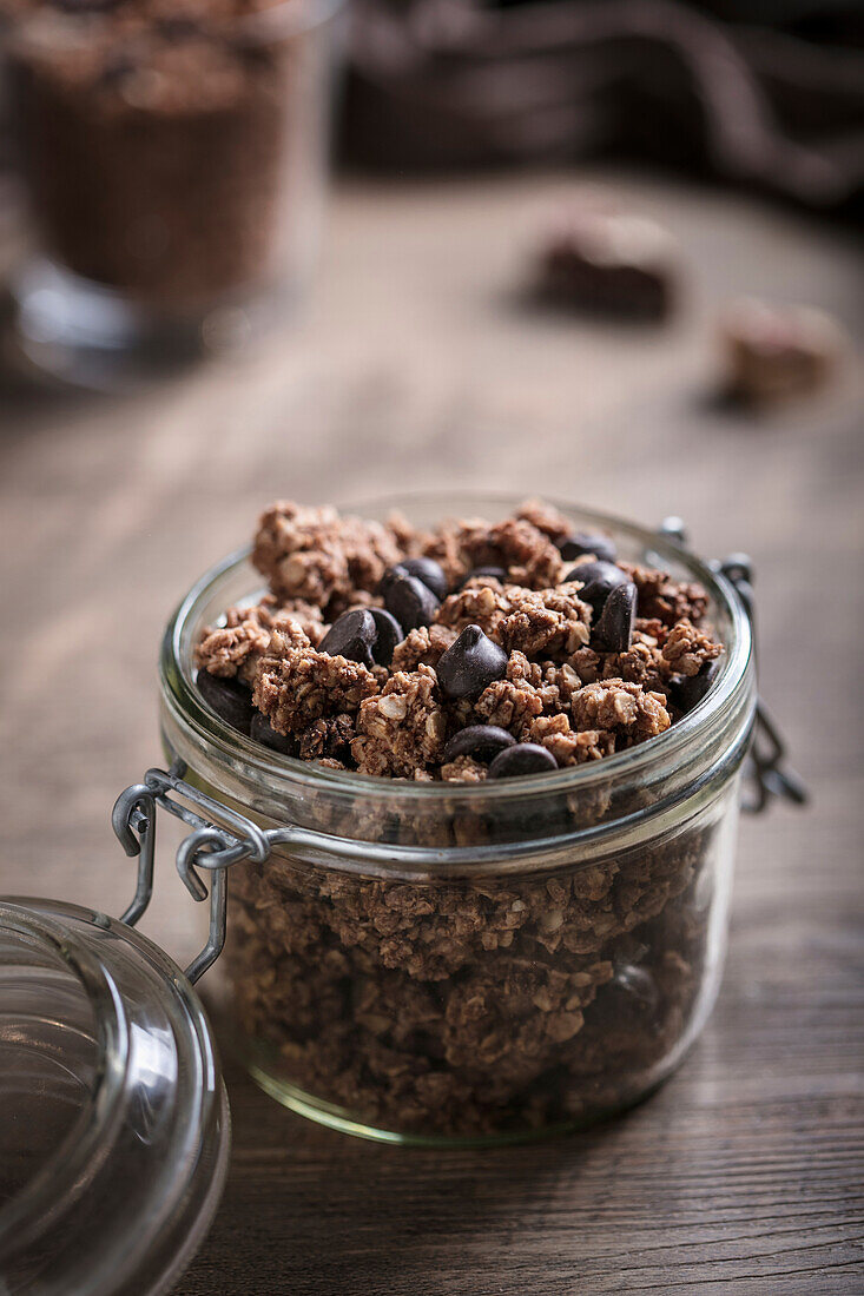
Operator: Looking at the picture, what's the actual width of the glass jar at pixel x=473, y=901 in centimetres? Reply in plain English.
Robot: 8.6 centimetres wide.
Operator: Along the viewing direction, how far away is the glass jar rim at pixel x=502, y=787 in centimetres? Reply in plain English.
Robot: It's about 32.2 centimetres away.
Operator: The glass jar rim at pixel x=502, y=787, length end to end in centimetres? Reply in plain English.
Robot: 9.5 centimetres.
